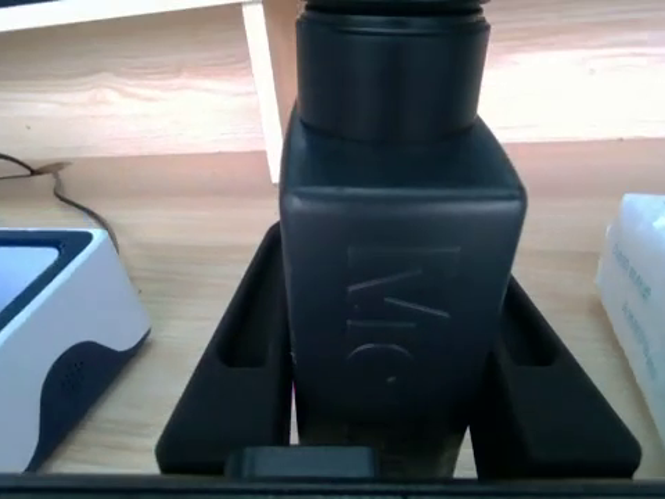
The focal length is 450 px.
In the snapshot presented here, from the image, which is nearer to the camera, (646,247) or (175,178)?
(646,247)

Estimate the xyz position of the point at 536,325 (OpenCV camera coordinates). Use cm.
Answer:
(4.2, 1.5, 9.1)

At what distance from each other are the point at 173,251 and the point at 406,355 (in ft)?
1.03

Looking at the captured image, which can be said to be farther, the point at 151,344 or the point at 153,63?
the point at 153,63

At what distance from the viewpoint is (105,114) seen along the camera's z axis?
1.862ft

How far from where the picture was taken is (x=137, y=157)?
22.49 inches

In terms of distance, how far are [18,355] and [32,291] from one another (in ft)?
0.09

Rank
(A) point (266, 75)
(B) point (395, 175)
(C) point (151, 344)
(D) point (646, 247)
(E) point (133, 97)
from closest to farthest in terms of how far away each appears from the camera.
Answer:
(B) point (395, 175)
(D) point (646, 247)
(C) point (151, 344)
(A) point (266, 75)
(E) point (133, 97)

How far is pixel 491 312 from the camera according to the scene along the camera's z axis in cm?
7.3

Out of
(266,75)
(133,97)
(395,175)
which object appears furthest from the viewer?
(133,97)

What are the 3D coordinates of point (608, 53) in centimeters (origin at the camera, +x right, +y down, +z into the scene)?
(25.6, -18.1, 41.1)

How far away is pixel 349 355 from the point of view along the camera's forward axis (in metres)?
0.08

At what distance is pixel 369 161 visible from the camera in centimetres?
6.8

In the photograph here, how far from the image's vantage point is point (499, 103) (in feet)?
1.50

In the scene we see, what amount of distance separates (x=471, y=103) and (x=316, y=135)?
2.5cm

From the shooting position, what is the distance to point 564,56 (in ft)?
1.38

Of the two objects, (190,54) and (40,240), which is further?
(190,54)

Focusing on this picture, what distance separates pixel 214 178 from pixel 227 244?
0.15 metres

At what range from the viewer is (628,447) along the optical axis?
0.217 ft

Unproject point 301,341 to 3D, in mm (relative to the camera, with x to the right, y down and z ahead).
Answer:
(-5, 16, 78)

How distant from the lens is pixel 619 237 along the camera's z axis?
8.27 inches

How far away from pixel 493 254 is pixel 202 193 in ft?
1.36
